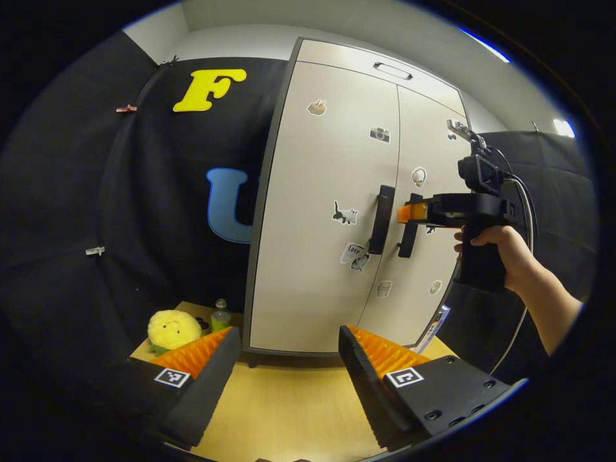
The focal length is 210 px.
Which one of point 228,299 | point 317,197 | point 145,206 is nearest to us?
point 317,197

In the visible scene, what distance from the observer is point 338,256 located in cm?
40.7

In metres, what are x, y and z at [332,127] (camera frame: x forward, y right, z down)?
(0.357, 0.053, -0.232)

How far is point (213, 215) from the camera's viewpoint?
0.72m

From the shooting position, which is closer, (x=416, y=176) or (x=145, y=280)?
(x=416, y=176)

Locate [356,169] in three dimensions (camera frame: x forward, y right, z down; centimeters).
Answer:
(38.0, 9.7, -13.6)

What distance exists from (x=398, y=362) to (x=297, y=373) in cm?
58.4

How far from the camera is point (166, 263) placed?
2.337ft

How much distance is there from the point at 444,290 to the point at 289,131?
608 millimetres

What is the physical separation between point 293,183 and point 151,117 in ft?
2.61

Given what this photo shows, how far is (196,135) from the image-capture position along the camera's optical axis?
0.64 meters

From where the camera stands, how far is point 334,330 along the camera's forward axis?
0.45 metres

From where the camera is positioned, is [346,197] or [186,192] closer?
[346,197]

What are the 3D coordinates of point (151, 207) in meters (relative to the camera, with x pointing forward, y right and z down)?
(0.649, -0.626, -0.112)

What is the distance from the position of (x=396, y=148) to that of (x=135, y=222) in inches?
37.79

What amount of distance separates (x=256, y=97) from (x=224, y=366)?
0.94m

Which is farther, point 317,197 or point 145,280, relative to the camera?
point 145,280

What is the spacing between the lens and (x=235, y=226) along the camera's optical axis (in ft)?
2.45

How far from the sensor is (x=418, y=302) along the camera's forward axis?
1.534 feet

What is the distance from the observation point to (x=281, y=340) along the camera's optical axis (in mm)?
427

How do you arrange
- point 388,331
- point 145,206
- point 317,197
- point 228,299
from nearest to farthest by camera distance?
point 317,197 → point 388,331 → point 145,206 → point 228,299

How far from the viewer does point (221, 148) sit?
67.8cm

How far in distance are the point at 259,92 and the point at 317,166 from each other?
639mm
